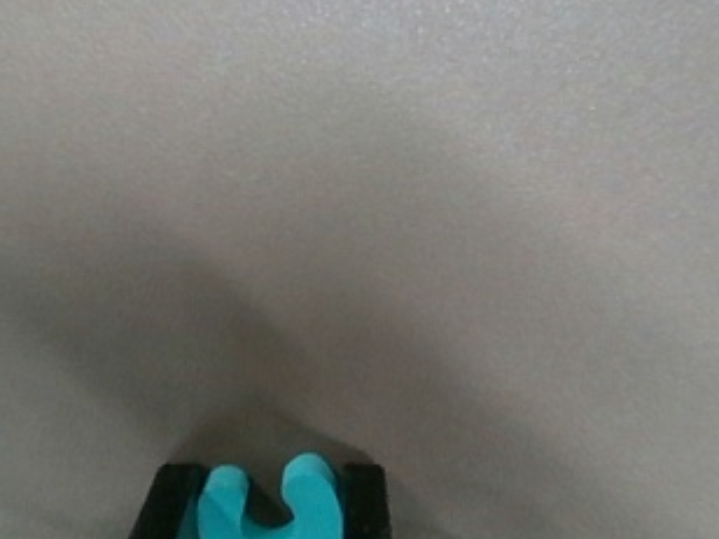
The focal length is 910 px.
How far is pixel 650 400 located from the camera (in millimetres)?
160

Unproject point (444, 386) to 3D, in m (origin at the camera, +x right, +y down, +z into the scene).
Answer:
(0.014, 0.020, 0.158)

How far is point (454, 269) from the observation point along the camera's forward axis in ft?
0.502

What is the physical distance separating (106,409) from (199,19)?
0.068 metres

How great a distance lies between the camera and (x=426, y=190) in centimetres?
15.0

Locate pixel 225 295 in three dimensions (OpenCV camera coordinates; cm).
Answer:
(-2.3, 0.4, 15.2)

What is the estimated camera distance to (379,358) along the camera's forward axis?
15.6cm

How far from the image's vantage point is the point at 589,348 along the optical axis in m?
0.157

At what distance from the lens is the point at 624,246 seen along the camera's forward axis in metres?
0.153

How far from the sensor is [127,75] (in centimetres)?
14.3

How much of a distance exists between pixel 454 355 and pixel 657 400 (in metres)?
0.036

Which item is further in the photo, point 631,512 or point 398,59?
point 631,512

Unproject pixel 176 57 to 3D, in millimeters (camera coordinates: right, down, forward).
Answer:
(-30, -34, 142)

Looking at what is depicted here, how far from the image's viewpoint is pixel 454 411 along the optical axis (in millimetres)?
159

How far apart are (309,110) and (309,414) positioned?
5.2cm

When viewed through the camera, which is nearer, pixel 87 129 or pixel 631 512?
pixel 87 129

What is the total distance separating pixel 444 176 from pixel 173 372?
5.6 cm

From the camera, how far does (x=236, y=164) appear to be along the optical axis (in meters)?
0.147

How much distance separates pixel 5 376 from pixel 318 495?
5.7 centimetres

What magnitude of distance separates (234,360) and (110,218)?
0.032 metres
